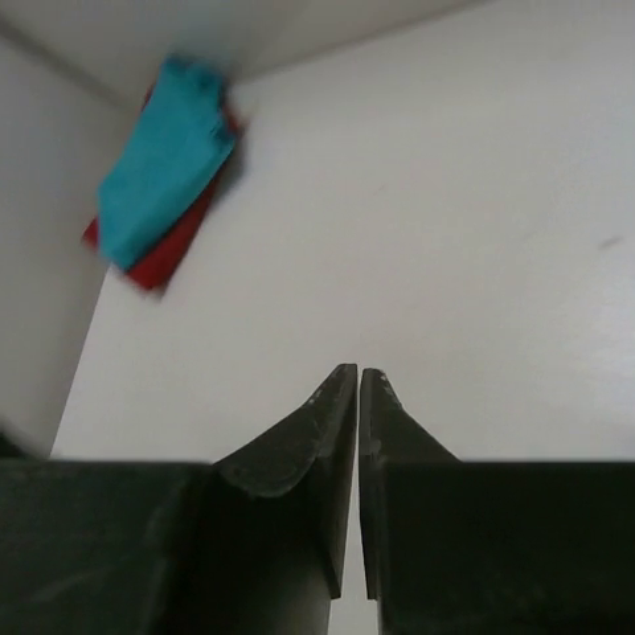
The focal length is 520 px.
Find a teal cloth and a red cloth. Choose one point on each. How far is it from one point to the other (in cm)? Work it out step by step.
Teal cloth: pixel (180, 144), depth ≈ 57.7 cm
Red cloth: pixel (156, 267), depth ≈ 63.3 cm
Gap across the image ≈ 14.1 cm
Depth gap = 63.3 − 57.7 = 5.6 cm
Distance = √(gap across the image² + depth gap²) = √(14.1² + 5.6²) = 15.2 cm
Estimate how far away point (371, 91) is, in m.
0.501
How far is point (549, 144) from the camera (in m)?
0.369
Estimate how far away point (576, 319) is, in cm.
32.6
